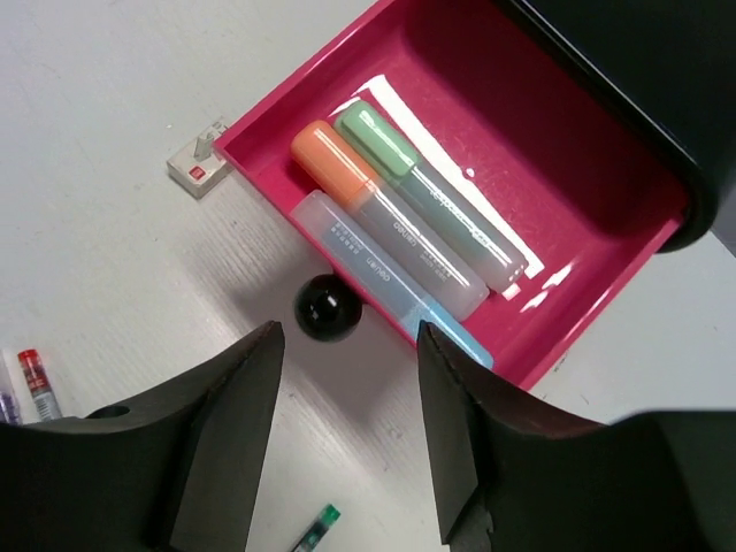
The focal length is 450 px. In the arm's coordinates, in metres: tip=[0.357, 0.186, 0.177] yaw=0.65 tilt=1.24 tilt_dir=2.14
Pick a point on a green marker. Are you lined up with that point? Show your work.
Green marker: at (328, 516)
Where the gripper would land if lowered straight down: (298, 388)
Gap right in the picture ≈ 0.023 m
Gap up in the picture ≈ -0.078 m
Picture right, in the arm's axes = (cos(yaw), sin(yaw)) = (cos(0.65), sin(0.65)) = (0.796, 0.605)
Picture up, in the arm's axes = (-sin(yaw), cos(yaw)) = (-0.605, 0.796)
Move = gap right × picture right + gap up × picture up = 0.023 × (0.796, 0.605) + (-0.078) × (-0.605, 0.796) = (0.065, -0.048) m
Goal = tip + move = (0.357, 0.186) + (0.065, -0.048) = (0.422, 0.138) m
Length of the move = √(0.065² + (-0.048)²) = 0.081 m
Lined up (within 0.02 m)? 0.081 ≥ 0.02, so no
